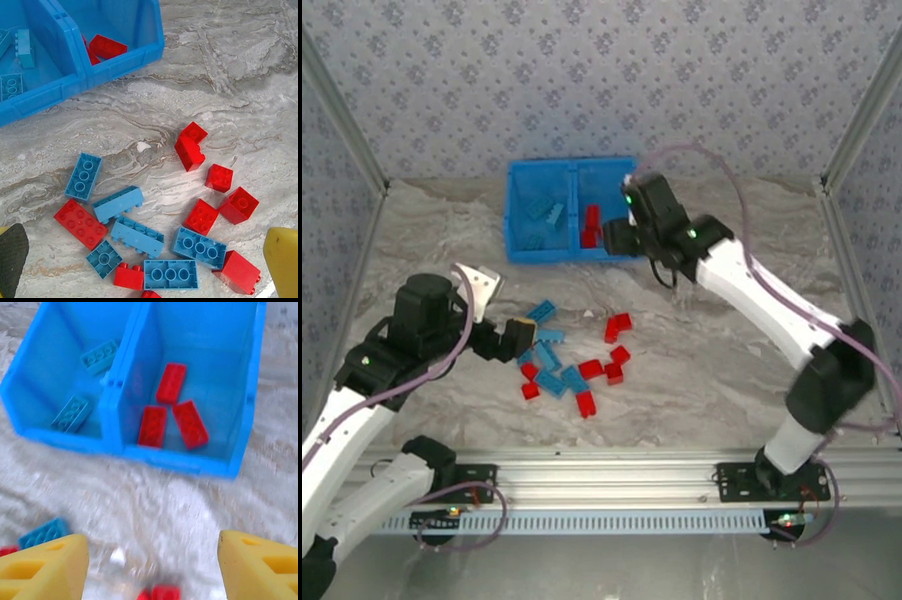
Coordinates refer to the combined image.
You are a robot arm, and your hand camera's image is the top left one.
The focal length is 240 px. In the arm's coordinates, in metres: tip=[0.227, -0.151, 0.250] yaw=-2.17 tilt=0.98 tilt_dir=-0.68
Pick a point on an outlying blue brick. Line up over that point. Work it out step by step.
Outlying blue brick: pixel (84, 176)
Spot straight below the gripper: (123, 273)
Offset right in the picture ≈ -0.057 m
Offset up in the picture ≈ 0.119 m
Picture right, in the arm's axes = (cos(yaw), sin(yaw)) = (cos(-2.17), sin(-2.17)) = (-0.564, -0.826)
Picture up, in the arm's axes = (-sin(yaw), cos(yaw)) = (0.826, -0.564)
Move = offset right × picture right + offset up × picture up = -0.057 × (-0.564, -0.826) + 0.119 × (0.826, -0.564) = (0.130, -0.020) m
Goal = tip + move = (0.227, -0.151) + (0.130, -0.020) = (0.357, -0.171) m
Length of the move = √(0.130² + (-0.020)²) = 0.132 m
Lined up to begin with (within 0.02 m)? 0.132 ≥ 0.02, so no
